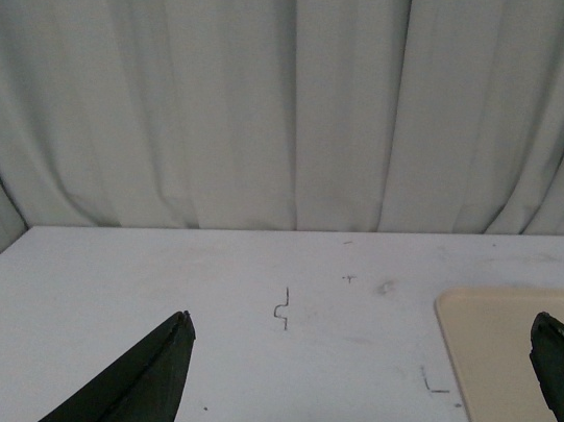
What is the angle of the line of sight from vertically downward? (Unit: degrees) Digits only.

61

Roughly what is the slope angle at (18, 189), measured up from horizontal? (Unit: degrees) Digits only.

79

